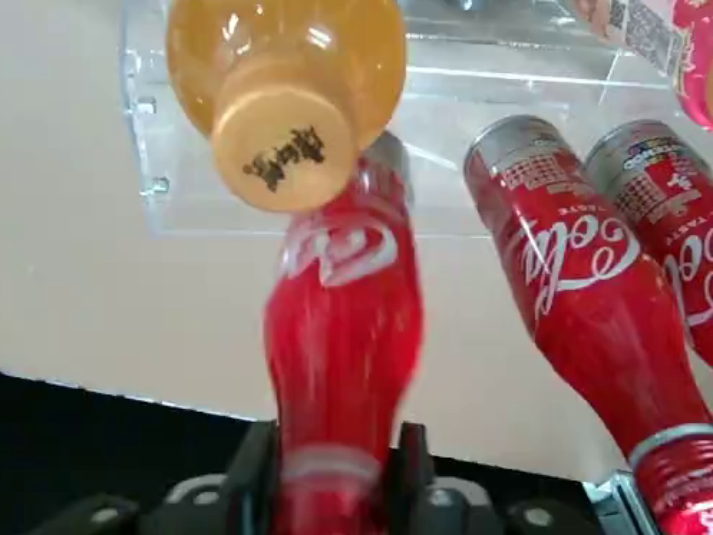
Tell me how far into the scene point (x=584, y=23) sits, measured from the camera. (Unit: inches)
11.7 inches.
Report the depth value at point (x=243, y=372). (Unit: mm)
613 millimetres.
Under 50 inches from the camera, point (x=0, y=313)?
Yes.
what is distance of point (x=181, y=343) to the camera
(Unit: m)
0.576 metres.
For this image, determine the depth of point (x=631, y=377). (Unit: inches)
6.6 inches.
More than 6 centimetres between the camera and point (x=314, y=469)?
Yes.
